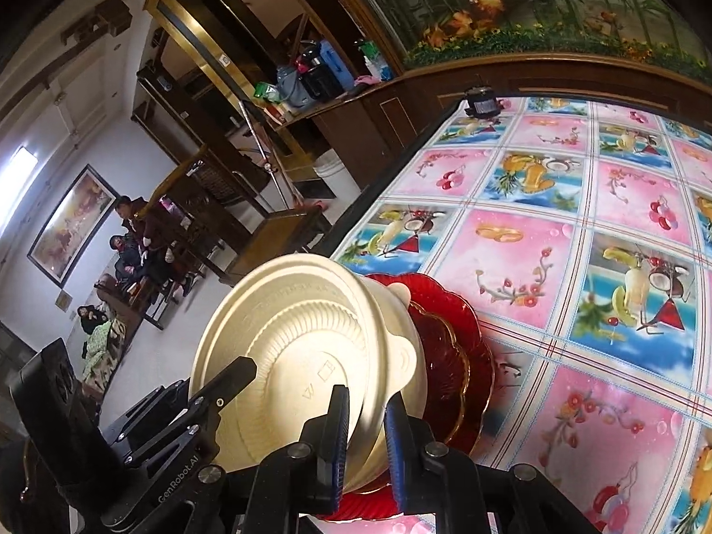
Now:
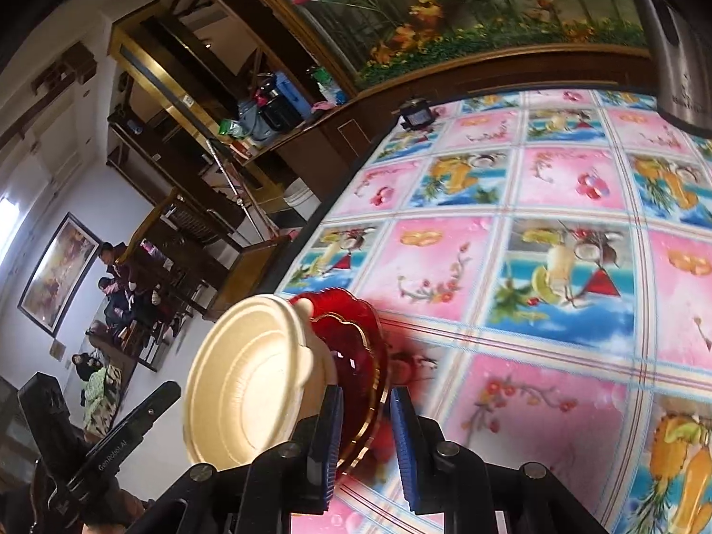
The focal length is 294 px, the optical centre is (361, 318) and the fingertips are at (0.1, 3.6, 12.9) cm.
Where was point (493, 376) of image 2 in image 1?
[575, 390]
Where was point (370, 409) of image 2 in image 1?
[460, 413]
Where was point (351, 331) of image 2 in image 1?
[433, 324]
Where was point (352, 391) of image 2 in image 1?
[431, 390]
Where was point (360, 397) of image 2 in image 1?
[442, 399]
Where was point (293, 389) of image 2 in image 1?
[387, 381]
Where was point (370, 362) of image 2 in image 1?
[454, 362]
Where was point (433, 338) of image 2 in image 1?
[516, 343]
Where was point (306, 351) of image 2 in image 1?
[404, 343]
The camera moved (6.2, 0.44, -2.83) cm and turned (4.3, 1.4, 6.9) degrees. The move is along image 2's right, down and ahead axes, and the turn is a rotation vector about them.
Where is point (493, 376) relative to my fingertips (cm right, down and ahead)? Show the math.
Same point in image 1: (575, 390)
Lens distortion: too large to triangulate
Depth by eye ≈ 19.6 cm
Right of the camera ≈ 9.6 cm
Down from the camera ≈ 4.2 cm
From the fingertips = (right, down, depth) − fingertips = (9.6, 4.2, 19.6) − (0.1, 3.6, 12.9) = (9.5, 0.6, 6.7) cm
Would closing now pinch that exact spot? no
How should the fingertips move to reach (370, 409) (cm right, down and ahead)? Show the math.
Same point in image 1: (460, 413)
Lens distortion: too large to triangulate
Depth by eye ≈ 20.2 cm
Right of the camera ≈ 0.6 cm
Down from the camera ≈ 6.5 cm
From the fingertips = (right, down, depth) − fingertips = (0.6, 6.5, 20.2) − (0.1, 3.6, 12.9) = (0.5, 2.9, 7.3) cm
Would closing now pinch that exact spot? no
